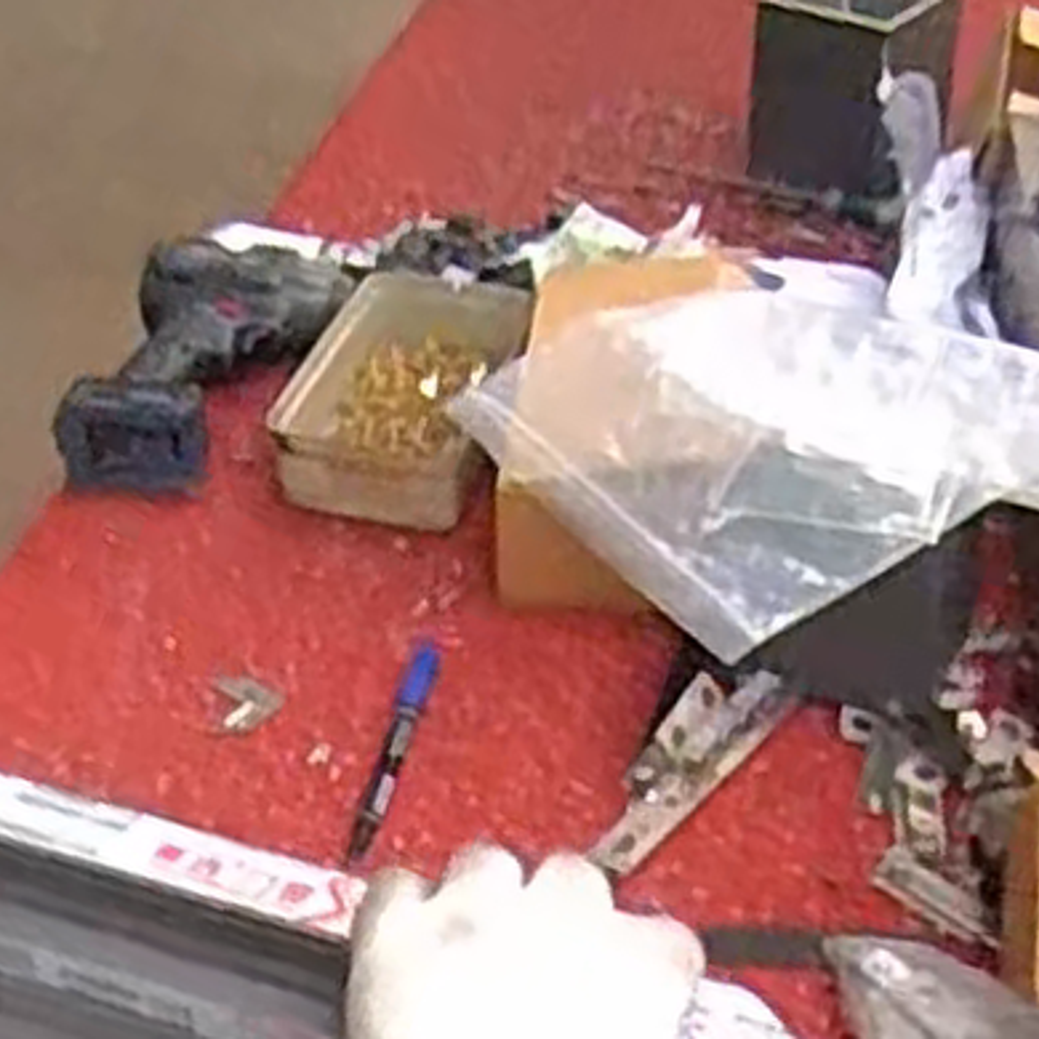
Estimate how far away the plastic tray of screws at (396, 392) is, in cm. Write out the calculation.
Edge pixels: (431, 276), (346, 519)
True size ≈ 13.3 cm
Size in the image = √((431 - 346)² + (519 - 276)²) = 257 px
Focal length ≈ 1770 px
Distance from the camera = focal length × true size / size in the image = 1770 × 13.3 / 257 = 91.6 cm
